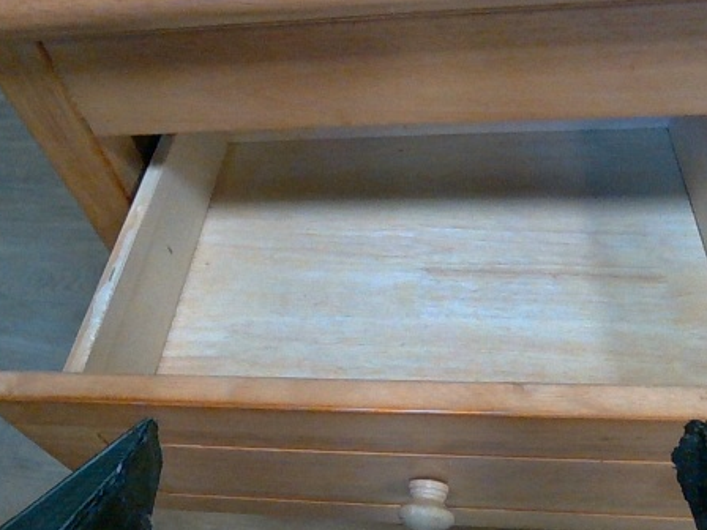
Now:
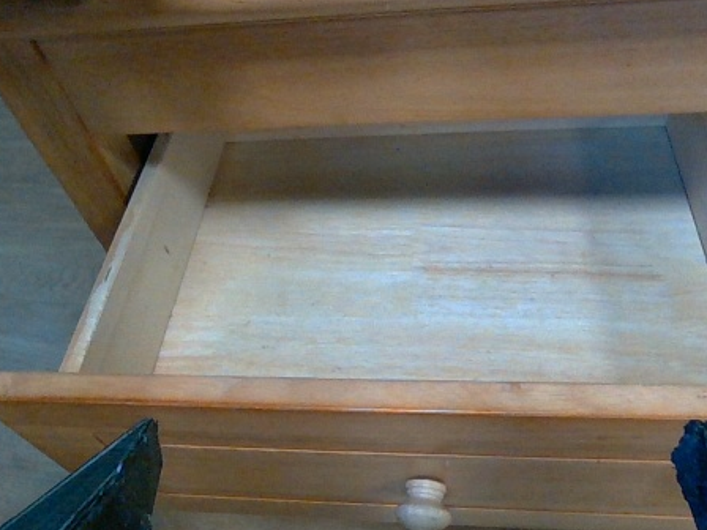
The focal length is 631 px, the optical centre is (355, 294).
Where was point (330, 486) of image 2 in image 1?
[333, 486]
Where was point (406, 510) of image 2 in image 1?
[409, 510]
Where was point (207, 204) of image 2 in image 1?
[210, 205]
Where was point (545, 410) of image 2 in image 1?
[548, 411]
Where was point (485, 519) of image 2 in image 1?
[487, 520]
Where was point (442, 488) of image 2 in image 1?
[445, 488]
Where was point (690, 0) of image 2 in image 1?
[693, 3]
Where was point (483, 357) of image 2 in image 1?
[486, 358]
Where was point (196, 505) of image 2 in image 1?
[199, 505]
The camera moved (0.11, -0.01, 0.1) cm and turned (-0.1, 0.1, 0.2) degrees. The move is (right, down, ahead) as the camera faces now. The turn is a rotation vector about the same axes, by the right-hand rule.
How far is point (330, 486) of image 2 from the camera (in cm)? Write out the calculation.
Match in image 1: (333, 486)
Lens distortion: small
Corrected for the turn = (333, 486) rotated by (0.1, -0.1, -0.2) degrees = (333, 485)
Disparity in x = 333 - 330 = 3 px, too small to triangulate
Depth by eye ~ 30.2 cm
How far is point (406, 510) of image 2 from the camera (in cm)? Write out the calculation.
Match in image 1: (409, 510)
Lens distortion: small
Corrected for the turn = (409, 510) rotated by (0.1, -0.1, -0.2) degrees = (409, 509)
Disparity in x = 409 - 406 = 3 px, too small to triangulate
Depth by eye ~ 27.2 cm
